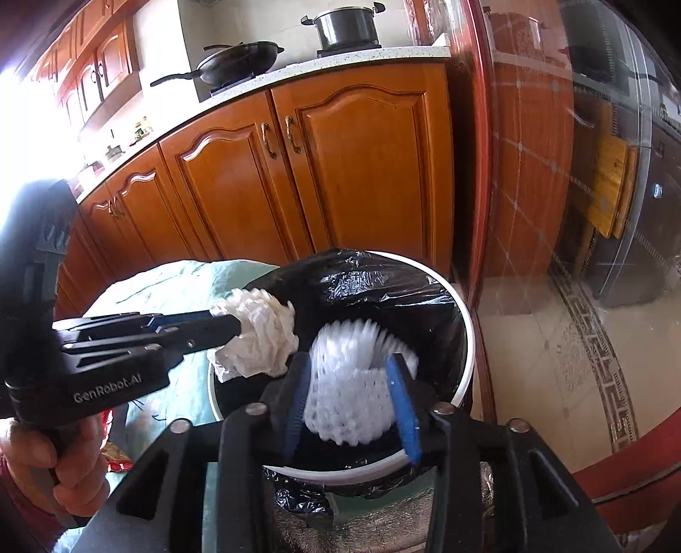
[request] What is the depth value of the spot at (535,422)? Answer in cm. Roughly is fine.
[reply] The depth of the spot at (535,422) is 29 cm.
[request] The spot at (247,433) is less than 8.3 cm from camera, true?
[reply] yes
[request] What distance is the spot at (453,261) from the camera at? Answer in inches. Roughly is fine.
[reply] The spot at (453,261) has a depth from the camera of 35 in.
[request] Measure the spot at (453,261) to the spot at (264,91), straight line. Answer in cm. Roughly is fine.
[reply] Straight-line distance, the spot at (453,261) to the spot at (264,91): 81 cm.
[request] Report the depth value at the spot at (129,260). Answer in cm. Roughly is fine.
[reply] In camera coordinates, the spot at (129,260) has a depth of 103 cm.
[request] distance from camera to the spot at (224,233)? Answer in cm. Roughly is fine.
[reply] Measured from the camera, the spot at (224,233) is 86 cm away.
